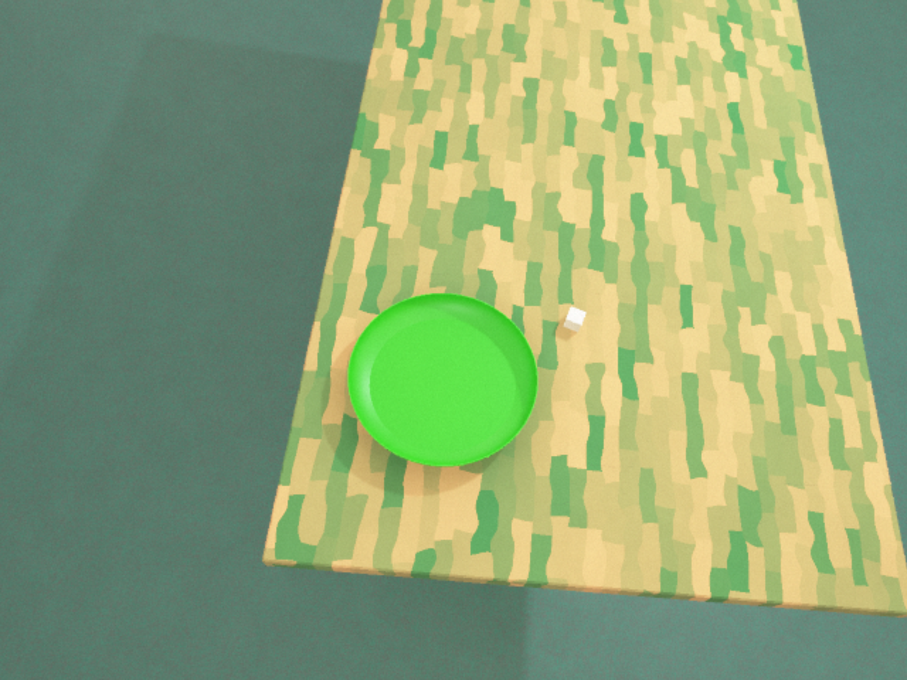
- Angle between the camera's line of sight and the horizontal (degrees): 63
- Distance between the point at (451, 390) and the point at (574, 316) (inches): 6.9
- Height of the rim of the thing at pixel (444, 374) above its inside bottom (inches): 0.9
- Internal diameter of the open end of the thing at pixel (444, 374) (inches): 8.2
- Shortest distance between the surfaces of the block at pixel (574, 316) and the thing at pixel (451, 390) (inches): 2.4
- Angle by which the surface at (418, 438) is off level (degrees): 0
